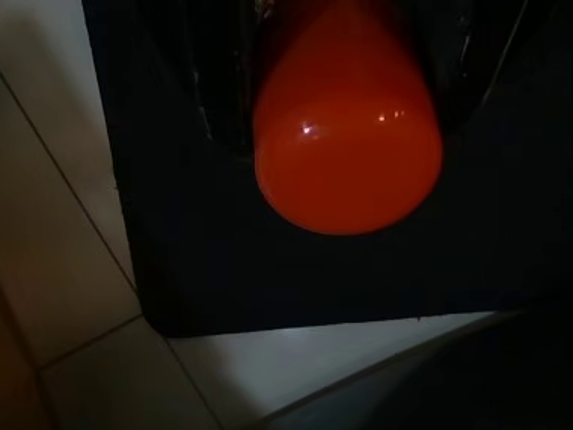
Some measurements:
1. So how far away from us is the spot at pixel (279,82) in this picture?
78 millimetres.
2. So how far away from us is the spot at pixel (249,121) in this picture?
81 millimetres.
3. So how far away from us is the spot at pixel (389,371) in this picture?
710 millimetres.
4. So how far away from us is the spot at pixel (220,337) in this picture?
782 millimetres.
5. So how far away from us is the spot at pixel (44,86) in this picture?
722 millimetres.
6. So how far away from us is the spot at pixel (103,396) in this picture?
821 millimetres.
